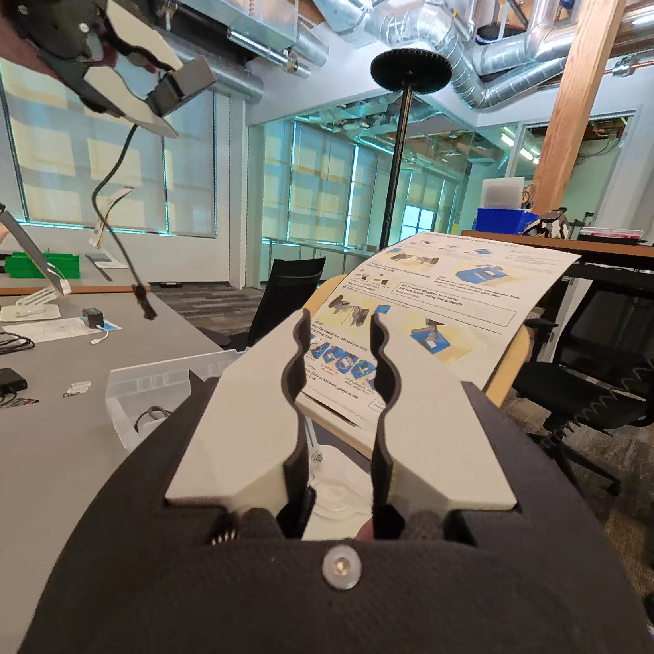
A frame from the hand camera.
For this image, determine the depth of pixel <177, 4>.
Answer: 361.3cm
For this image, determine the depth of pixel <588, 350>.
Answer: 162.2cm
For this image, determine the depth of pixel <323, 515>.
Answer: 44.0cm
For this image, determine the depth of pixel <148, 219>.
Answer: 482.4cm
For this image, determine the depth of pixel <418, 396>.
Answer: 8.6cm
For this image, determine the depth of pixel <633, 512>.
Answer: 145.3cm
